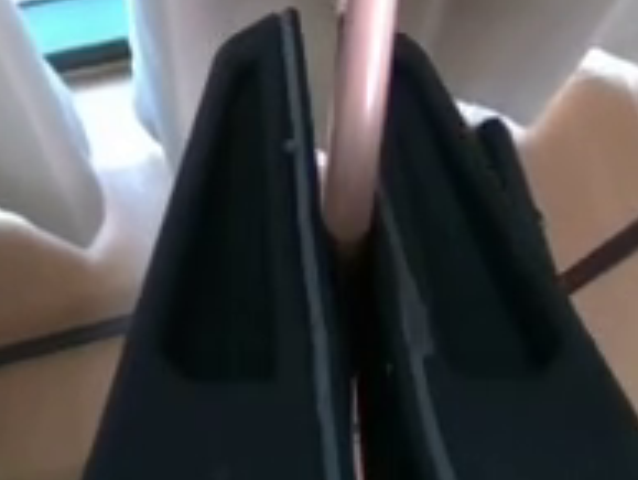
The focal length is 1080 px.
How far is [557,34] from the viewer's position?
94.0 cm

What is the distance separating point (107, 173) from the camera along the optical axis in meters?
1.194

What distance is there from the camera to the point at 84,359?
114.1cm

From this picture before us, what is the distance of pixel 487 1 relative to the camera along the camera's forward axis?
88.8cm

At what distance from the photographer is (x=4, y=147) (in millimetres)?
900

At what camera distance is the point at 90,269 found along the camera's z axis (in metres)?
1.165
